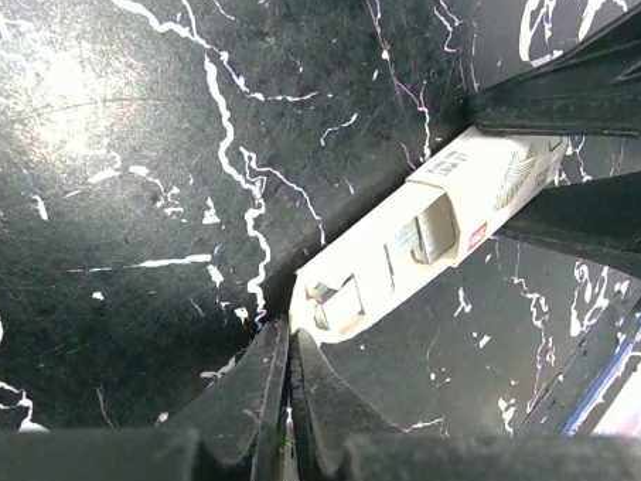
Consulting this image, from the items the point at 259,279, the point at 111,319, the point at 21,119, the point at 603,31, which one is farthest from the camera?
the point at 603,31

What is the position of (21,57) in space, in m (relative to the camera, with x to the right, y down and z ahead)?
(-0.048, -0.030, 0.088)

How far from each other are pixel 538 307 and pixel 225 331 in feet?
0.587

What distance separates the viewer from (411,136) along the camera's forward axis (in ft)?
0.527

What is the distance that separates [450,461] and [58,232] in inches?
3.56

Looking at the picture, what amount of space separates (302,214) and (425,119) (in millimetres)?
49

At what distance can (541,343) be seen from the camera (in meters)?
0.283

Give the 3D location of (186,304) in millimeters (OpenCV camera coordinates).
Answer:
(-31, 15, 126)

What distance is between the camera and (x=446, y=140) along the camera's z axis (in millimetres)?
172

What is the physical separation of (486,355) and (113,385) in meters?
0.173

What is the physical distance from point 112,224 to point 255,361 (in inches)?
1.55

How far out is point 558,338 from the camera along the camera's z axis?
297 mm

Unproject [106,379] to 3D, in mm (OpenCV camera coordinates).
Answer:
(-47, 31, 118)

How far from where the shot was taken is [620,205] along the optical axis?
0.573ft

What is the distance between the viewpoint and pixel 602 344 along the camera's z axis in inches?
14.05

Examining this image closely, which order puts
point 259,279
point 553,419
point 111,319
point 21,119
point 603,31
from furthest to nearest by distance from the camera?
point 553,419 > point 603,31 > point 259,279 > point 111,319 > point 21,119

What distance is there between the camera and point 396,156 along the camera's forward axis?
159 mm

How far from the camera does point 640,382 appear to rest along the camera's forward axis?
0.461 metres

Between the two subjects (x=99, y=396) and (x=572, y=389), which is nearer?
(x=99, y=396)

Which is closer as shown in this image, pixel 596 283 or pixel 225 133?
pixel 225 133

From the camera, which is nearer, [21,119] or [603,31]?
[21,119]

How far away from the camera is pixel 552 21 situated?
190 millimetres

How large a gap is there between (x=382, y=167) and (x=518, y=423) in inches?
8.26
